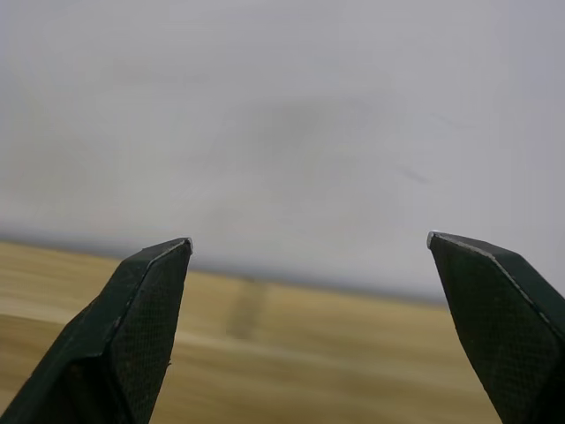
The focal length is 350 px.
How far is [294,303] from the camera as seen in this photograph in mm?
231

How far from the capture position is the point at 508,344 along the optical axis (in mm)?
67

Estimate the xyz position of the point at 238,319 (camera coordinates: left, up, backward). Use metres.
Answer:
(0.029, -0.068, -0.219)

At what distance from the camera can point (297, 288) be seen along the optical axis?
23.9 centimetres

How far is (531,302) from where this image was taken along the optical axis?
0.062m

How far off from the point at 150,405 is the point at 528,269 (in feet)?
0.270

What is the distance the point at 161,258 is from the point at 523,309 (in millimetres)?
75

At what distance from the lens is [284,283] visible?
0.787 ft

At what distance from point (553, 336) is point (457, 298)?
0.029m

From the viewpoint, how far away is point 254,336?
213 millimetres

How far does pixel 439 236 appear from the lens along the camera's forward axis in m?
0.100

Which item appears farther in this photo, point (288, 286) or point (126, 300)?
point (288, 286)

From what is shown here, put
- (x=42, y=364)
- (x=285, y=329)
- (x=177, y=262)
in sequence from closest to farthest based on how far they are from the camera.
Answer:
(x=42, y=364), (x=177, y=262), (x=285, y=329)

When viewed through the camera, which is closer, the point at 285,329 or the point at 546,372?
the point at 546,372

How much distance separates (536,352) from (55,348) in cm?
8.4

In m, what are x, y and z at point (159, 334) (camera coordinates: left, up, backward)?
(0.027, -0.027, -0.075)

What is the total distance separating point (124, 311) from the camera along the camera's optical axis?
0.063 m

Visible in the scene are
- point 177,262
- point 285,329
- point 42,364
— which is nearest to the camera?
point 42,364

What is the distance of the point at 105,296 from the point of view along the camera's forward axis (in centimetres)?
6.6

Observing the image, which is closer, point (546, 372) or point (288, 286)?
point (546, 372)

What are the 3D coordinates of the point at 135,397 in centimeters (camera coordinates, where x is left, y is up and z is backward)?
(2.8, -3.5, -6.4)

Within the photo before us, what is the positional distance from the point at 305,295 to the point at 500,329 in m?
0.172
